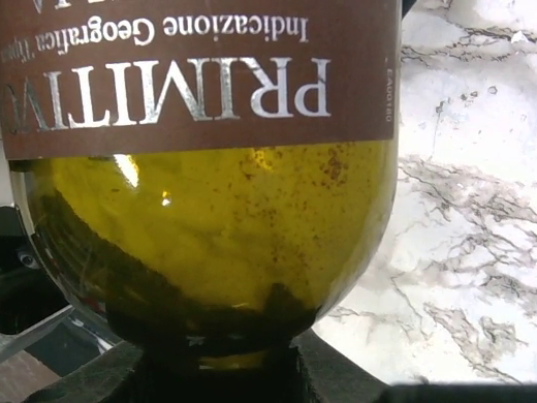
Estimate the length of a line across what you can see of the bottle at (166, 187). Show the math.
Actual size ≈ 7.3 cm
Edge pixels: (13, 187), (393, 187)
Size in the image = 393 − 13 = 380 px
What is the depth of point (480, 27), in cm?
31.3
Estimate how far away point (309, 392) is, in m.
0.076
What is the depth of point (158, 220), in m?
0.070
